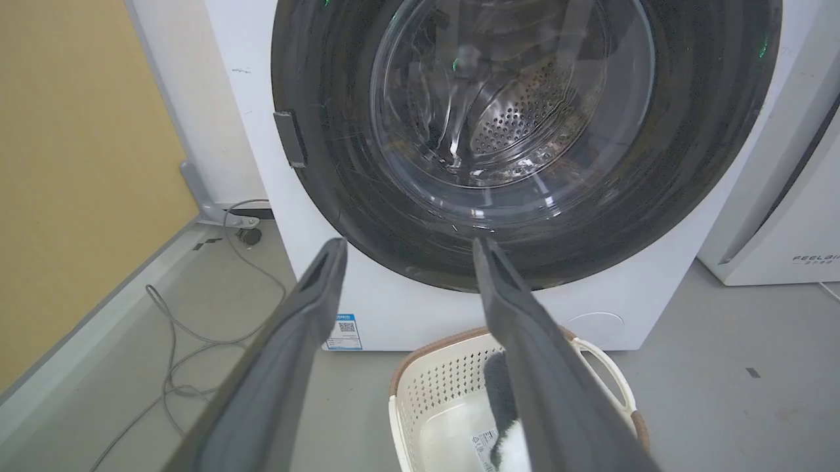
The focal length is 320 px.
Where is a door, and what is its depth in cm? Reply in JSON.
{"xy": [709, 151], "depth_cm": 32.9}
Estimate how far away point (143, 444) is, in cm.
53.9
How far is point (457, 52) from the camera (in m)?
0.360
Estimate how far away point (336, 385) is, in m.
0.608
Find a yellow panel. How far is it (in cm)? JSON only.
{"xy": [72, 170], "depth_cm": 65.3}
